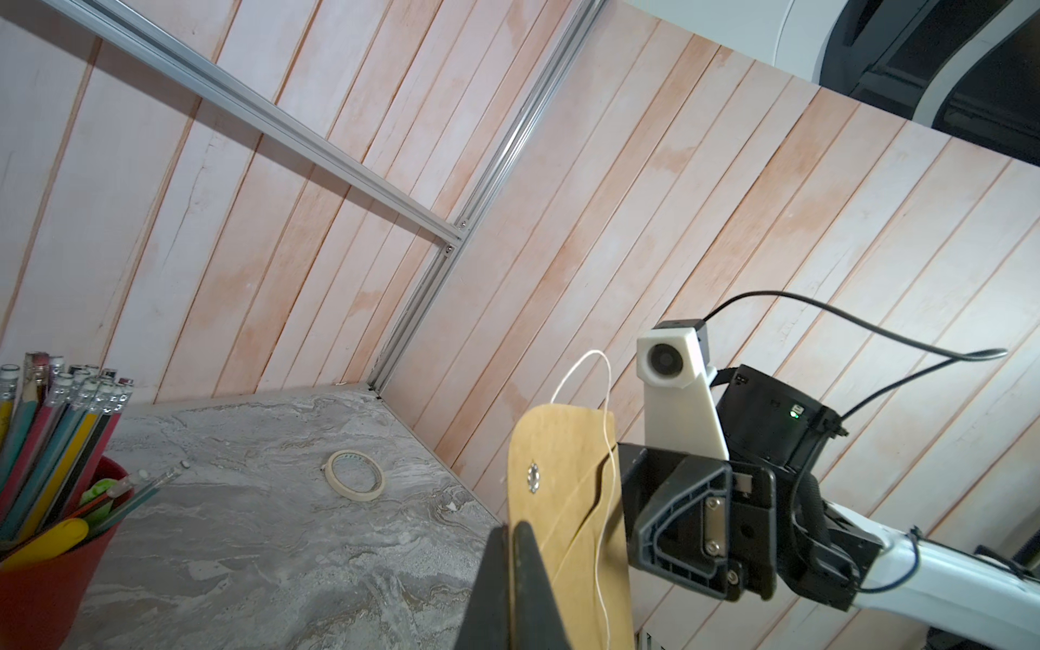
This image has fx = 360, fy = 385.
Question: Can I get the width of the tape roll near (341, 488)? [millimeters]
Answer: Best guess: 94 mm.

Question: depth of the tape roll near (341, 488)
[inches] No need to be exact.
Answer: Looks like 20 in.

